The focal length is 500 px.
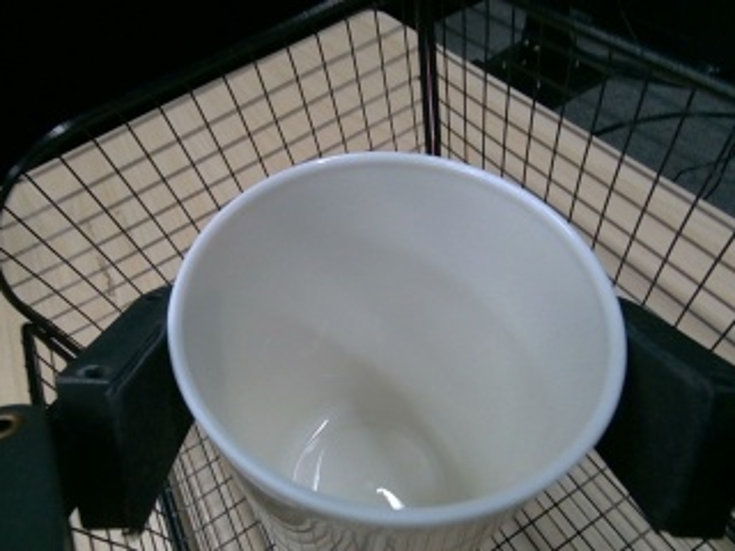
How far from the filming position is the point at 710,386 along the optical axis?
64 mm

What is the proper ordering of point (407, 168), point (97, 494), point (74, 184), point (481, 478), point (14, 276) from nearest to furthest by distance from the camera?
point (97, 494), point (407, 168), point (481, 478), point (14, 276), point (74, 184)

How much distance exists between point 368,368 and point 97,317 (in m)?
0.25

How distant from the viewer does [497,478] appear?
104 millimetres

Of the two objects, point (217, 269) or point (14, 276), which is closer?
point (217, 269)

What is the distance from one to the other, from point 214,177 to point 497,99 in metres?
0.23

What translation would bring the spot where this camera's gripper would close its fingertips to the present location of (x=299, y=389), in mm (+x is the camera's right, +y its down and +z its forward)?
(-18, 23, 18)

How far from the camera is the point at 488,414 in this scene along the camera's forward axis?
0.384 ft

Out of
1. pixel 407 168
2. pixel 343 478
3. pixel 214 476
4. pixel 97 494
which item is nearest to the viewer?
pixel 97 494

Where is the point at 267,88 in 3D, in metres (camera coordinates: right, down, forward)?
(-0.090, -0.168, 0.442)

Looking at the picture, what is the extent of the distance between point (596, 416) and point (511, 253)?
0.03 metres

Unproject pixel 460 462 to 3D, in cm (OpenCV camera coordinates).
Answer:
(2.5, 5.0, 13.6)

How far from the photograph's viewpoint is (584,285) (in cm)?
7.8

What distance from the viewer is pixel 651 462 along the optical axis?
0.07 meters

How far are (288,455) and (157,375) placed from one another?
0.232 ft

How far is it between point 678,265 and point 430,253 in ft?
0.78

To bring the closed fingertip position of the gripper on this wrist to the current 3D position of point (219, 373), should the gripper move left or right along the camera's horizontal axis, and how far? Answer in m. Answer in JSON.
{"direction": "left", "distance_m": 0.026}

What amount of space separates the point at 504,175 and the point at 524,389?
10.48 inches

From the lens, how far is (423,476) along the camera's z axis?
0.14 m

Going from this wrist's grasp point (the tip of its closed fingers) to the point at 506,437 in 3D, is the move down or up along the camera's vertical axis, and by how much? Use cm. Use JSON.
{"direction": "down", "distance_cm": 2.7}

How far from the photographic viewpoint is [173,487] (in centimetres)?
24.3

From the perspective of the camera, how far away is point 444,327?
0.376 ft

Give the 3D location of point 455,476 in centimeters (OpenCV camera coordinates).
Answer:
(2.4, 5.4, 13.6)

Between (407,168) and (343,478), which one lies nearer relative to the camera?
(407,168)

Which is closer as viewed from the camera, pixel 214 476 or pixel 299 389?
pixel 299 389

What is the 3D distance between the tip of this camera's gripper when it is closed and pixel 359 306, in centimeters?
0.4

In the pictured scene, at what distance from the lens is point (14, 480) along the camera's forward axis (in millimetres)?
49
